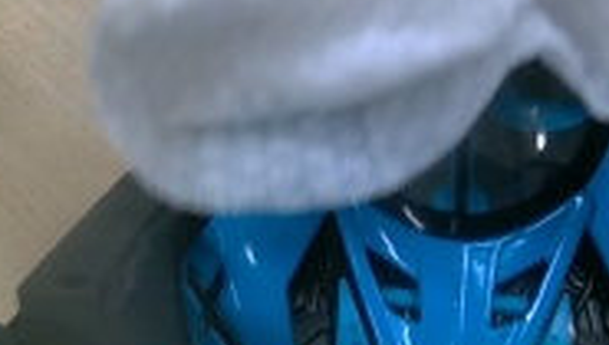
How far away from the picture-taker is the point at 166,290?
78 millimetres

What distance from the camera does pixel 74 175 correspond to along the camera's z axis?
0.395ft

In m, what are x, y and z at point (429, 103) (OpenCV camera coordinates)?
(0.011, -0.006, 0.061)

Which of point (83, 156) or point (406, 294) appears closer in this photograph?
point (406, 294)

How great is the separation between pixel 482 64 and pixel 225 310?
0.036m

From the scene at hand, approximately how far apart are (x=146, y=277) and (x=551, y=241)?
1.61 inches

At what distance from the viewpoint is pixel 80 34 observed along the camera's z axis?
0.135 m

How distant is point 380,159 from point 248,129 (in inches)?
0.55

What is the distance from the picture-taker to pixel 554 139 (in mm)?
75

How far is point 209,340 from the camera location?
0.075 metres

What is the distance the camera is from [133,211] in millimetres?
79

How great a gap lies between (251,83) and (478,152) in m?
0.025

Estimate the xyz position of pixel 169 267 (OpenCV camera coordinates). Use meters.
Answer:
(-0.014, 0.010, 0.079)

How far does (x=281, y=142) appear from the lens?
74mm

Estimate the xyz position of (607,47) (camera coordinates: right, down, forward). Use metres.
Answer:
(0.027, -0.011, 0.061)

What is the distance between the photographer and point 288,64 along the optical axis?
68 millimetres

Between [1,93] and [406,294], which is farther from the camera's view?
[1,93]

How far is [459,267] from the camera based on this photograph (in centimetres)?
7.1

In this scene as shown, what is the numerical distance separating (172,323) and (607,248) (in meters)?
0.047

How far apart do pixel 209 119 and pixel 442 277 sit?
0.093ft

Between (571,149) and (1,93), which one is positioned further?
(1,93)
